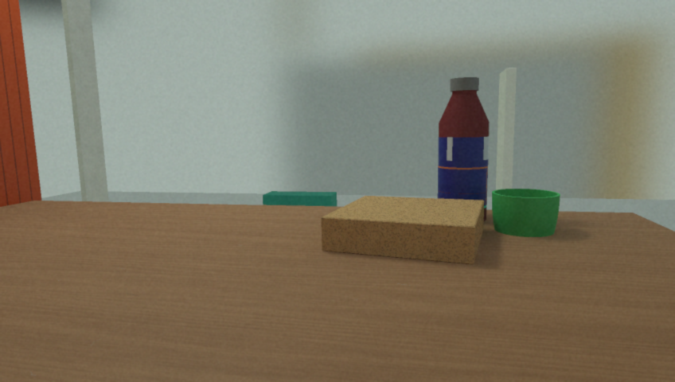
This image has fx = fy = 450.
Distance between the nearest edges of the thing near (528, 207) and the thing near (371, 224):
0.008 metres
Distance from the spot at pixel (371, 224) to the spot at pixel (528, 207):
0.155 metres
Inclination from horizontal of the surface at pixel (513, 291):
0 degrees
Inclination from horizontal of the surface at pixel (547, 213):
86 degrees
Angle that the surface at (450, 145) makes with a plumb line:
0 degrees
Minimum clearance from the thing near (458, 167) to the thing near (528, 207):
0.019 metres
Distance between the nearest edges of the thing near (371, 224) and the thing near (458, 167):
0.022 metres
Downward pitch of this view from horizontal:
8 degrees
